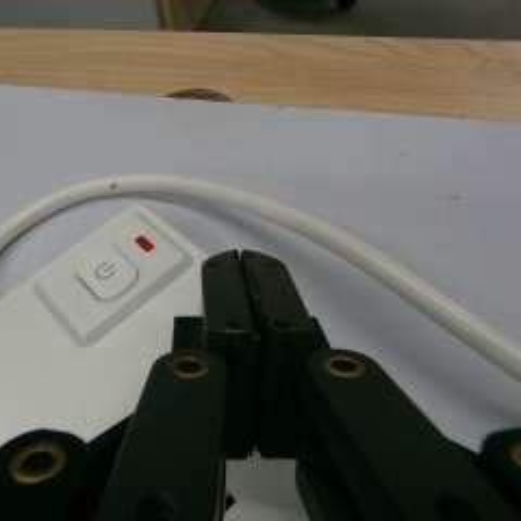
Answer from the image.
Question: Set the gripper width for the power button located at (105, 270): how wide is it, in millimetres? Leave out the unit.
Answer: 13

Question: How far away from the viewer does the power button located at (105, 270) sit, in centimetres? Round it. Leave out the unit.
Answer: 13

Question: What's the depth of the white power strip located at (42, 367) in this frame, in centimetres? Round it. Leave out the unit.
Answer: 12

